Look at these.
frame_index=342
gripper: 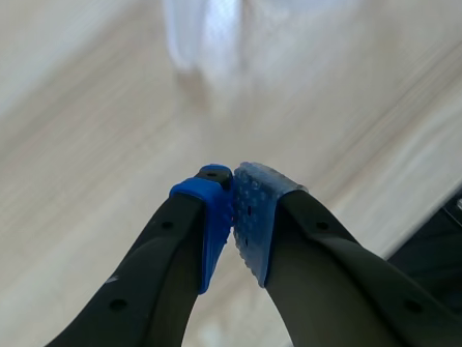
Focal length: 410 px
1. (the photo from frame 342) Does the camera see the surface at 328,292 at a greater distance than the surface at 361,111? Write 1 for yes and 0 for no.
0
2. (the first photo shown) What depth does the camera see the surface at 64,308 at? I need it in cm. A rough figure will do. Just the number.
21
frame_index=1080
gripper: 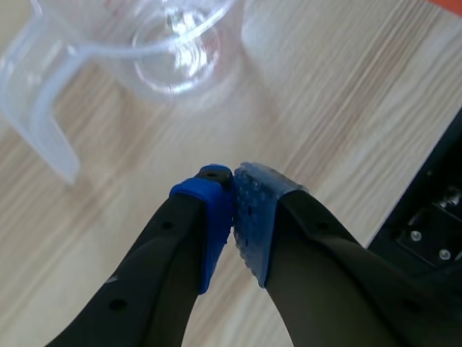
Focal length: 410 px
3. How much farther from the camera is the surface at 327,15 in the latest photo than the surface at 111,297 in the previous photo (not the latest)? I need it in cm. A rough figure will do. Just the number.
17
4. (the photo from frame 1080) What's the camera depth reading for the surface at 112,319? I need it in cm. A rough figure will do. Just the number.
6
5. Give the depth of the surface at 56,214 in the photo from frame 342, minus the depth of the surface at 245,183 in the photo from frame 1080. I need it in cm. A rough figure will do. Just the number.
11
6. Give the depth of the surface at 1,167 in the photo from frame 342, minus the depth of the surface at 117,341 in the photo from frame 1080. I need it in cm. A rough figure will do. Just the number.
17
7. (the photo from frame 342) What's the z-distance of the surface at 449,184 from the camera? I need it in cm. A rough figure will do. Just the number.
22
